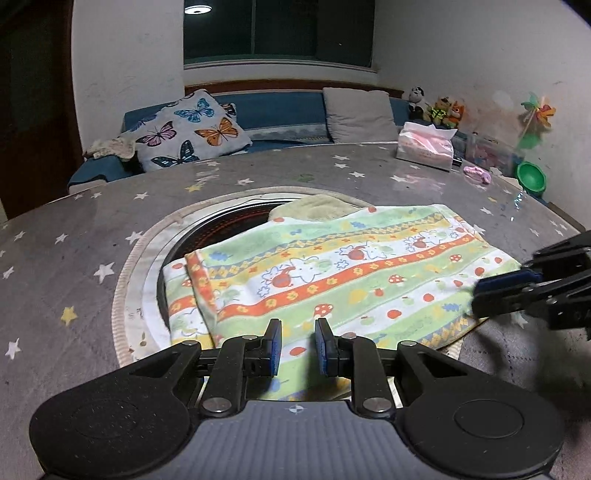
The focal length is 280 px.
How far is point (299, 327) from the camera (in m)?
0.174
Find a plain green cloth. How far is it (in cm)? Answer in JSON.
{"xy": [314, 209], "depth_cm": 31.9}
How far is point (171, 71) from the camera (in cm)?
136.4
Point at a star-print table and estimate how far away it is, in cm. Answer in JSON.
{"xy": [74, 236], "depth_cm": 27.1}
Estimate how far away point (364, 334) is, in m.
0.168
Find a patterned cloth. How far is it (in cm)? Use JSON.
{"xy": [332, 273], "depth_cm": 20.9}
